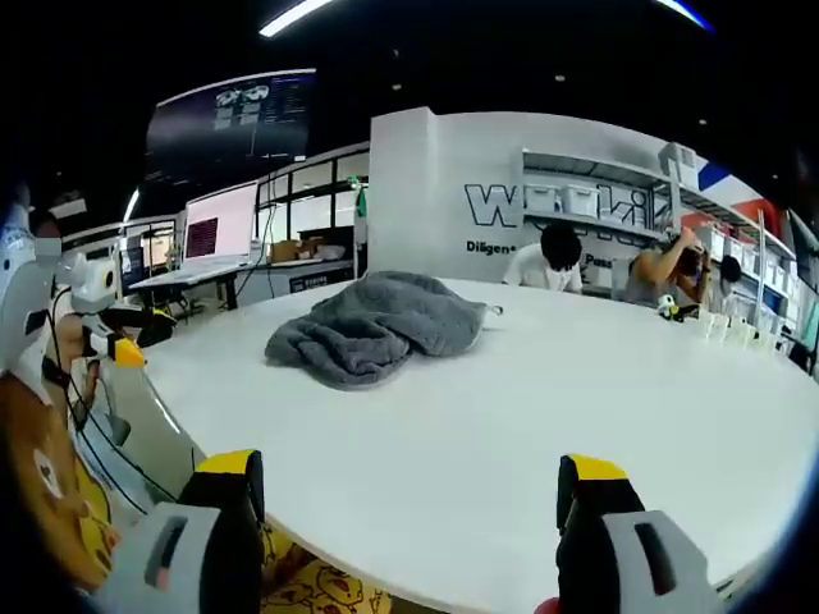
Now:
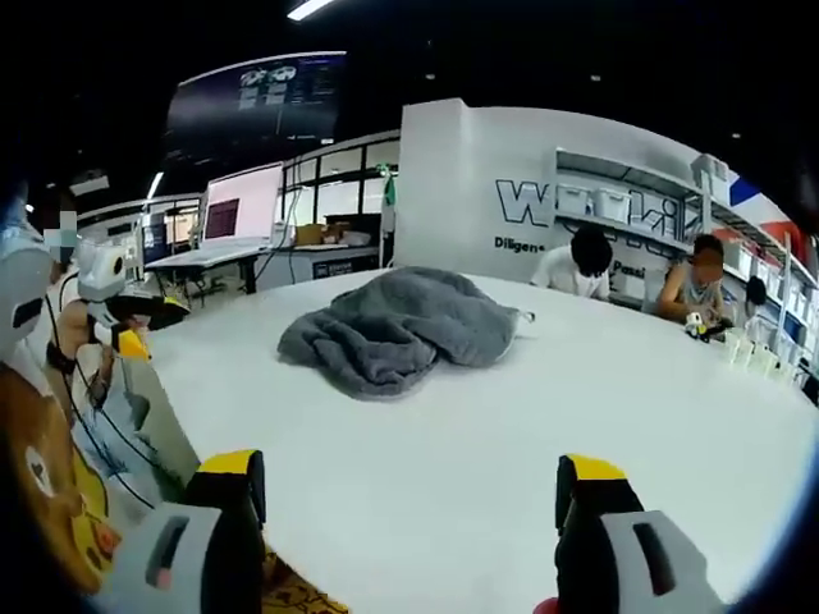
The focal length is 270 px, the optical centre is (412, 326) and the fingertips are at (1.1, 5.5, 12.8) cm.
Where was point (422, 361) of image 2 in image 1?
[396, 353]
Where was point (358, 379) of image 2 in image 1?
[340, 371]
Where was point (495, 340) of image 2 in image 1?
[463, 332]
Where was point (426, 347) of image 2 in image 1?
[400, 340]
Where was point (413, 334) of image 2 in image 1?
[387, 329]
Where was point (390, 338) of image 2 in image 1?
[367, 334]
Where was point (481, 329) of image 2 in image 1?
[449, 322]
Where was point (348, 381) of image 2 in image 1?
[331, 374]
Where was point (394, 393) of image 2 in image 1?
[372, 381]
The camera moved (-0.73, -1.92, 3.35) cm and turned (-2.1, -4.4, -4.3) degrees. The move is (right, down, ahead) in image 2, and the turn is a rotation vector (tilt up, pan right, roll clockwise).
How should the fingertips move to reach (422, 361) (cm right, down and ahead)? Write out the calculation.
Same point in image 1: (396, 353)
Lens distortion: small
Without the rotation = (396, 353) rotated by (2.1, 4.4, 4.3) degrees = (415, 343)
Disparity in y = 343 − 361 = -18 px
Pixels from centre = 343 − 326 = 17 px
Depth = (focal length × move down − pixels from centre × move ahead) ÷ disparity = (270 × (-1.92) − 17 × 3.35) ÷ (-18) = (-518.4 − 56.95) ÷ (-18) = -575.35 ÷ (-18) = 32.0 cm
Right of the camera = (x − centre x) × depth ÷ focal length = (422 − 412) × 32.0 ÷ 270 = 1.2 cm
Down from the camera = (y − centre y) × depth ÷ focal length = (361 − 326) × 32.0 ÷ 270 = 4.1 cm
Offset = (right, down, depth) − fingertips = (1.2, 4.1, 32.0) − (1.1, 5.5, 12.8) = (0.1, -1.4, 19.2) cm
Is that point where the fingertips would close? no
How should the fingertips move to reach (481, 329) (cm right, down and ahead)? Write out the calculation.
Same point in image 1: (449, 322)
Lens distortion: small
Without the rotation = (449, 322) rotated by (2.1, 4.4, 4.3) degrees = (471, 316)
Disparity in y = 316 − 329 = -13 px
Pixels from centre = 316 − 326 = -10 px
Depth = (focal length × move down − pixels from centre × move ahead) ÷ disparity = (270 × (-1.92) − (-10) × 3.35) ÷ (-13) = (-518.4 − (-33.5)) ÷ (-13) = -484.9 ÷ (-13) = 37.3 cm
Right of the camera ≈ 9.7 cm
Down from the camera ≈ 0.4 cm
Offset = (right, down, depth) − fingertips = (9.7, 0.4, 37.3) − (1.1, 5.5, 12.8) = (8.6, -5.1, 24.5) cm
Is that point where the fingertips would close? no
